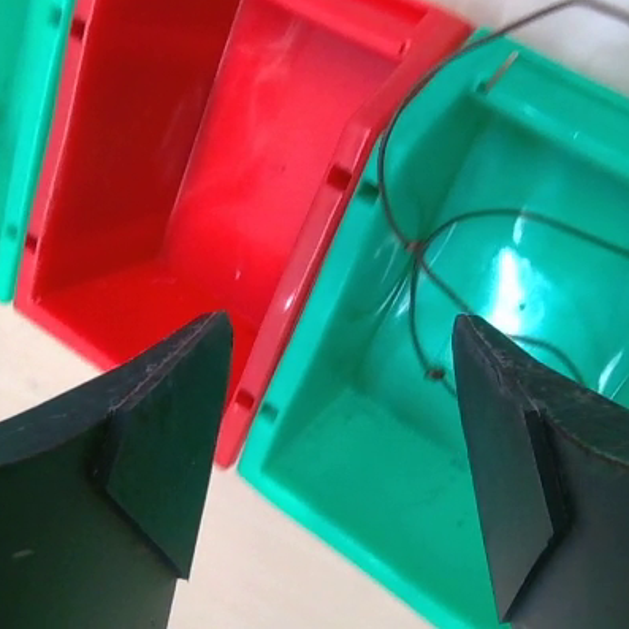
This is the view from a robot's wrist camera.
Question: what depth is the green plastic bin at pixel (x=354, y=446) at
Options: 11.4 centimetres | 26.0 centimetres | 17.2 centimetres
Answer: 26.0 centimetres

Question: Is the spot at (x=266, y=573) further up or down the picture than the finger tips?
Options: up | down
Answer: down

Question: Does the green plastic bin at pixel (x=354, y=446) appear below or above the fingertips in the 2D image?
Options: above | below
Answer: below

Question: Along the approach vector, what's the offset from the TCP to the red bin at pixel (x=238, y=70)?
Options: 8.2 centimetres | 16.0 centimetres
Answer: 16.0 centimetres

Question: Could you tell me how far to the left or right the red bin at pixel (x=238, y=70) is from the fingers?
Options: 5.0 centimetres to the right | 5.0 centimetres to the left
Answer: 5.0 centimetres to the left

